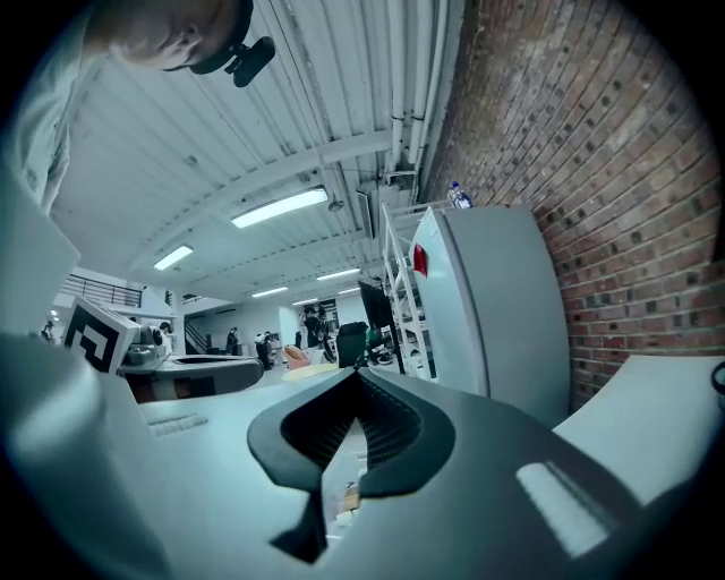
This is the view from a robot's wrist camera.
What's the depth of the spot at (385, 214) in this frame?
around 1.252 m
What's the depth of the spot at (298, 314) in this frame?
around 3.798 m
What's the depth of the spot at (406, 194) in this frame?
around 1.960 m
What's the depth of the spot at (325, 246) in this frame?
around 3.221 m
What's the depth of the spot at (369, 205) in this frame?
around 2.138 m
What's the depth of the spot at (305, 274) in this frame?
around 3.633 m
